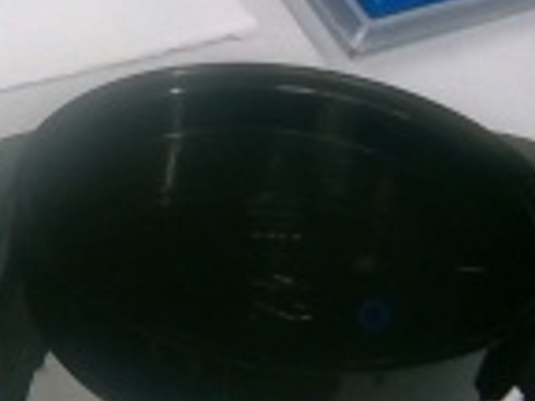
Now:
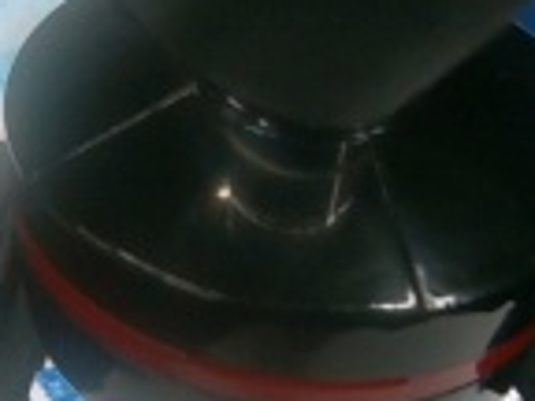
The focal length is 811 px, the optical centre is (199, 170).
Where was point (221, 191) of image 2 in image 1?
moved
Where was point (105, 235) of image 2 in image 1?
moved
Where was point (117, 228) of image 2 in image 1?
moved
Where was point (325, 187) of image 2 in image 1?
moved
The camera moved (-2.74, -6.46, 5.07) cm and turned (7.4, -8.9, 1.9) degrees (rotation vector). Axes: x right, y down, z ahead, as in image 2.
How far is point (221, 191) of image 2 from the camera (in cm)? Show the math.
Same point in image 1: it moved, so can't triangulate
Estimated depth ≈ 7.3 cm
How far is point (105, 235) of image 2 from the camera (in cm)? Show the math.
Same point in image 1: it moved, so can't triangulate
Estimated depth ≈ 7.0 cm
